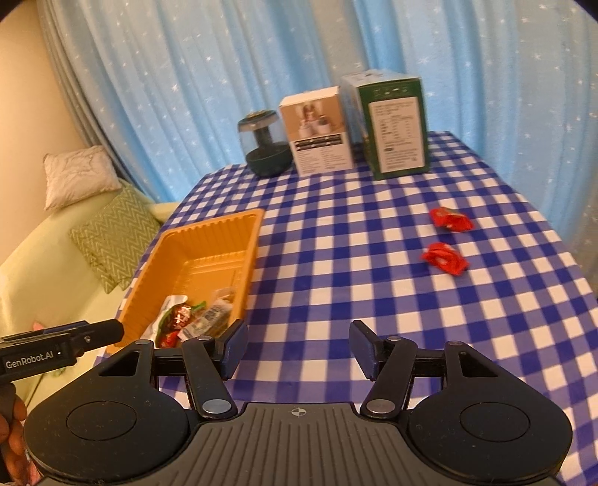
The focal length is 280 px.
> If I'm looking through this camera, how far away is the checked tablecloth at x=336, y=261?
Seen from the camera, the checked tablecloth at x=336, y=261 lies at a depth of 0.419 m.
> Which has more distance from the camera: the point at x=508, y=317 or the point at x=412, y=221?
Measured from the camera, the farther of the point at x=412, y=221 and the point at x=508, y=317 is the point at x=412, y=221.
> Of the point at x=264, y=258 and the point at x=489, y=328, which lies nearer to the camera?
Between the point at x=264, y=258 and the point at x=489, y=328, the one more in the foreground is the point at x=489, y=328.
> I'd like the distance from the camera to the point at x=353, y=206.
The point at x=353, y=206 sits 0.504 m from the camera.
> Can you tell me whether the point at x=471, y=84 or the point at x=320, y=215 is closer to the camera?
Of the point at x=471, y=84 and the point at x=320, y=215, the lower depth value goes to the point at x=320, y=215.
